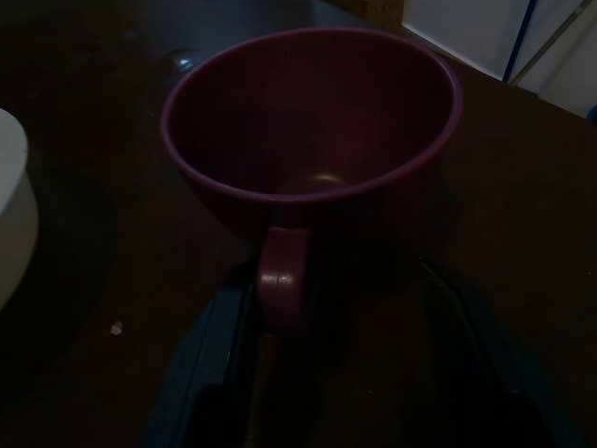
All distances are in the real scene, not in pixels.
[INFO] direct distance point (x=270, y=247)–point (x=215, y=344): 3 cm
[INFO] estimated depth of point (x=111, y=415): 13 cm
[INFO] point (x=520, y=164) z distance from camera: 20 cm
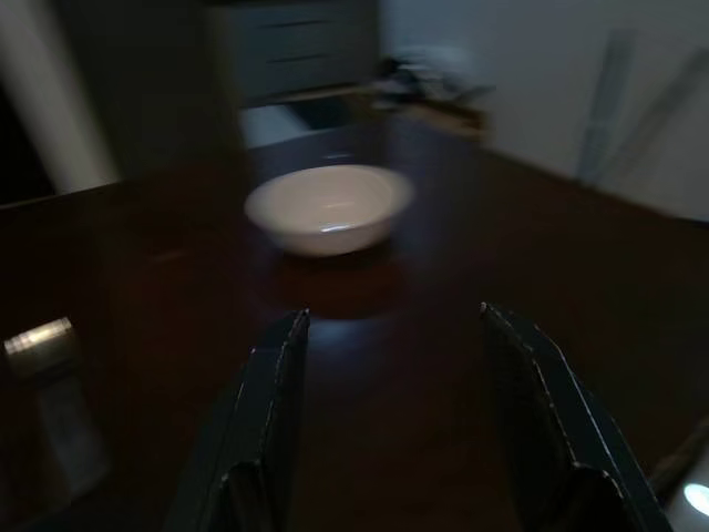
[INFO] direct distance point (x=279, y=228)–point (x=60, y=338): 21 cm
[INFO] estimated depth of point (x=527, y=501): 8 cm
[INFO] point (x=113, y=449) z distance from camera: 29 cm
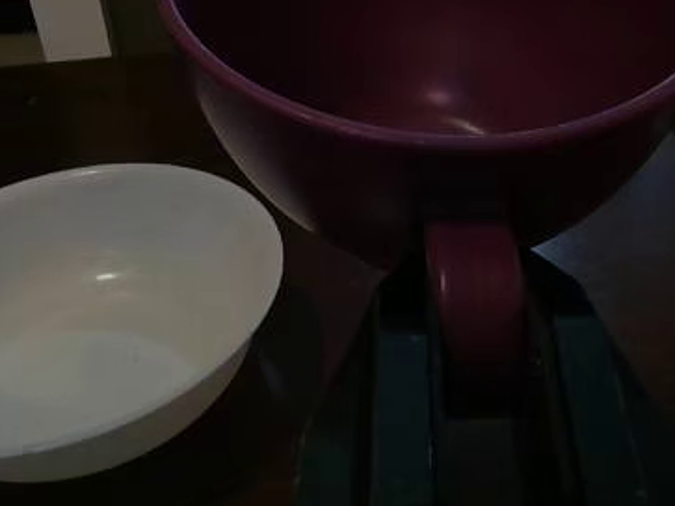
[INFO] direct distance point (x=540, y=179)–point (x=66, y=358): 27 cm
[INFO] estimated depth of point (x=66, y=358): 32 cm
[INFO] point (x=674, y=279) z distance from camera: 34 cm
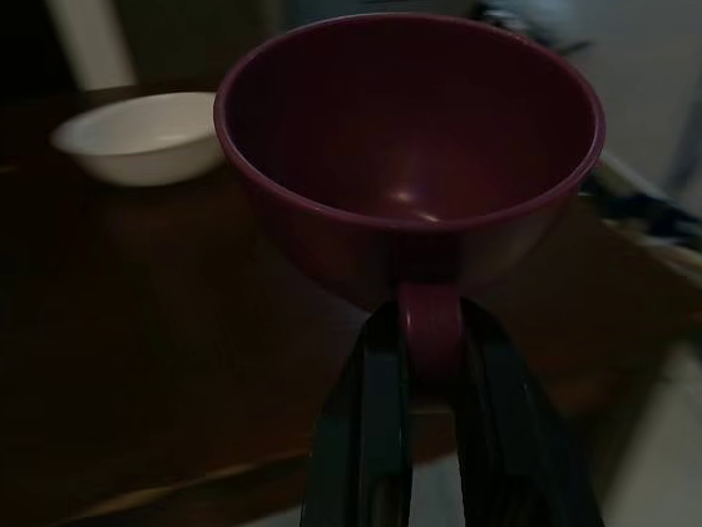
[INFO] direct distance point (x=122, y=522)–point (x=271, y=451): 7 cm
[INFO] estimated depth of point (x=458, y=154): 16 cm
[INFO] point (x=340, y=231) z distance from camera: 9 cm
